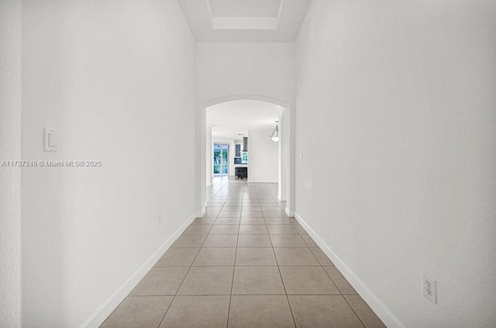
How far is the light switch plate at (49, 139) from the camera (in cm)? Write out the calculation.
Edge pixels: (49, 128), (49, 151)
Actual size ~ 11.4 cm
Apparent size = 151 - 128 = 23 px
Focal length ~ 240 px
Depth = focal length * actual size / apparent size = 240 * 11.4 / 23 = 119.0 cm
